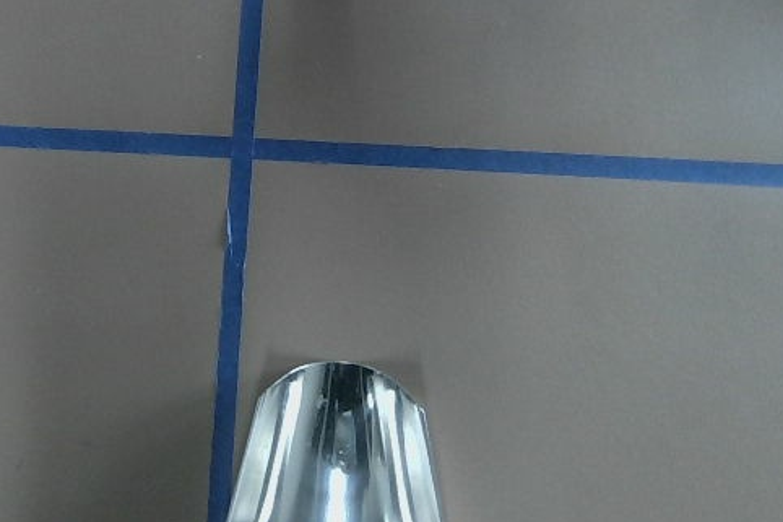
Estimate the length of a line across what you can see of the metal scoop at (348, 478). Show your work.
True span ≈ 8.1 cm
Endpoints: (239, 478), (432, 478)
Apparent span = 432 - 239 = 193 px
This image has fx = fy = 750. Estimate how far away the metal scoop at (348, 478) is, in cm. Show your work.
Distance = focal length · true span / apparent span = 750 · 8.1 / 193 = 31.5 cm
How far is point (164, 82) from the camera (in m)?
0.34
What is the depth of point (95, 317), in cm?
34.2
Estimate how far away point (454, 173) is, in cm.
33.6
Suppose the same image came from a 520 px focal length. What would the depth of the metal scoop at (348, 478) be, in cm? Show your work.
Distance = focal length · true span / apparent span = 520 · 8.1 / 193 = 21.8 cm
